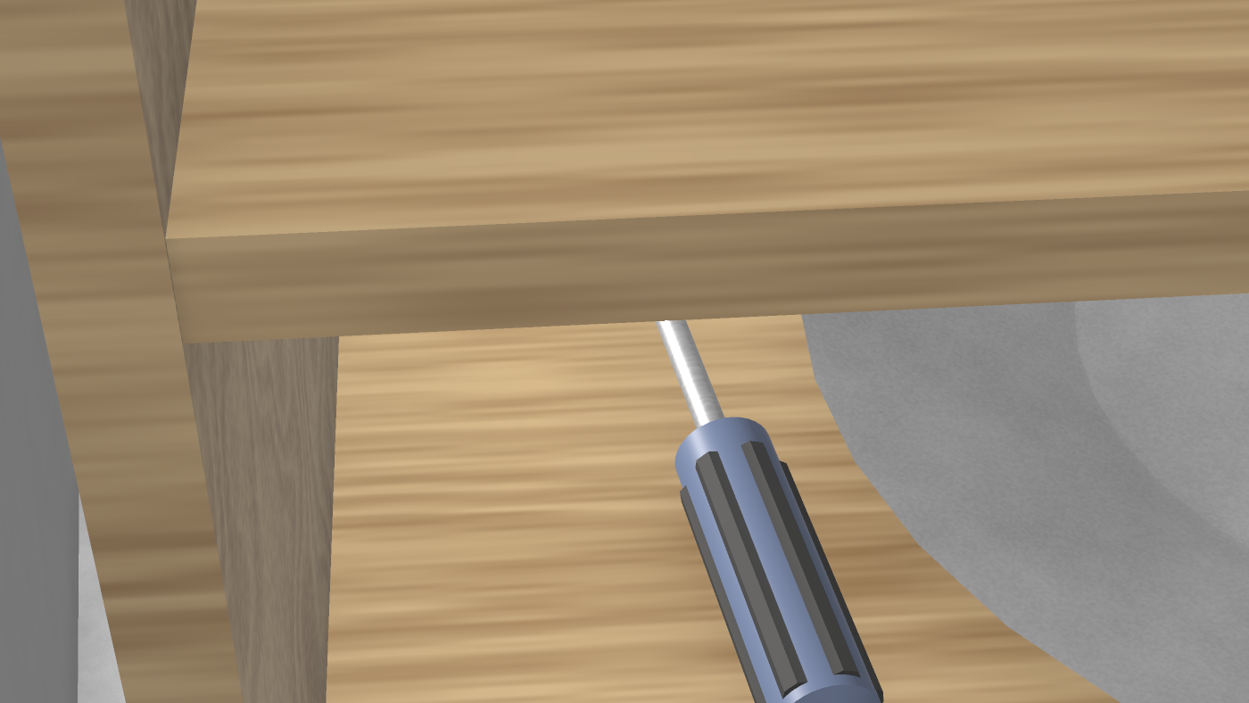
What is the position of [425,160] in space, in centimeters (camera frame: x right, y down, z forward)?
(-1.9, -1.8, 21.6)

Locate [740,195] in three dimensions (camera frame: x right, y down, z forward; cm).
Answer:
(1.1, -1.5, 21.2)

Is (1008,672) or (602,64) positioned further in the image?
(1008,672)

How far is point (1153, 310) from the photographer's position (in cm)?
42.1

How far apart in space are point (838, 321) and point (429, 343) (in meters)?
0.076

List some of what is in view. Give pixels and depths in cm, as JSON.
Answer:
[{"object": "screwdriver", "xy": [763, 552], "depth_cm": 35.5}]

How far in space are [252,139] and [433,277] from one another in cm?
2.3

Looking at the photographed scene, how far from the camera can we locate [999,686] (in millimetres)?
357

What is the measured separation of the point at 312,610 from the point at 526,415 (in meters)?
0.077

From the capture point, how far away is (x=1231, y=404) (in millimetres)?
401

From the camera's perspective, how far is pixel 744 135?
0.719ft

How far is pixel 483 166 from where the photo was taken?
215 mm

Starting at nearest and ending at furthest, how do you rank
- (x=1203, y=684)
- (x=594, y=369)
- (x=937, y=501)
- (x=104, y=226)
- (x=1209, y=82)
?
(x=104, y=226)
(x=1209, y=82)
(x=1203, y=684)
(x=937, y=501)
(x=594, y=369)

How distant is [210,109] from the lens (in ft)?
0.730

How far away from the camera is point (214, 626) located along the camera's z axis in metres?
0.240

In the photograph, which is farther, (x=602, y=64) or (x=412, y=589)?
(x=412, y=589)

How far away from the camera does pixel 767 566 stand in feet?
1.158
